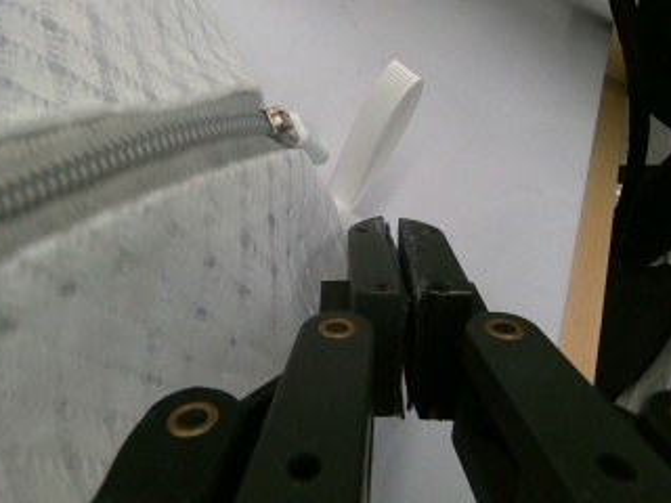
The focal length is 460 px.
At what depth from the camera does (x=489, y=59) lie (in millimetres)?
193

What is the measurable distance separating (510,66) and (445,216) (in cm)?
9.1

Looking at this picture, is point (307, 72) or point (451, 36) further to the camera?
point (451, 36)

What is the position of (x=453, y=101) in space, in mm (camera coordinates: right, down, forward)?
(46, -58, 175)

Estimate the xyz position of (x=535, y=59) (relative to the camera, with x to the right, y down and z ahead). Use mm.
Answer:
(91, -87, 204)

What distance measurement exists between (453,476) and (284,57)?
0.140m

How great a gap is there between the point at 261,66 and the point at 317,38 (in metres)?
0.028

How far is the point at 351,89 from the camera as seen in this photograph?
6.29 inches

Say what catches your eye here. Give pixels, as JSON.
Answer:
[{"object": "grey zipper", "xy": [91, 158]}]

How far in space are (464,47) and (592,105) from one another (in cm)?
6.8

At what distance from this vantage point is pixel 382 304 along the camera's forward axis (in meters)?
0.078

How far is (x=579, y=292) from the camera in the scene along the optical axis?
16.7 centimetres

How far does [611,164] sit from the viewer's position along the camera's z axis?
0.201 metres

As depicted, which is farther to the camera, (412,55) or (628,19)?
(628,19)

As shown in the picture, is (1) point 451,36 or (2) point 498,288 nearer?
(2) point 498,288

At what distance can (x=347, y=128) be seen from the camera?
0.499 feet

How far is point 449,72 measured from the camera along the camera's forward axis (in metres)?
0.181

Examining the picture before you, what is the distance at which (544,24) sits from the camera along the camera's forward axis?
21.7 centimetres
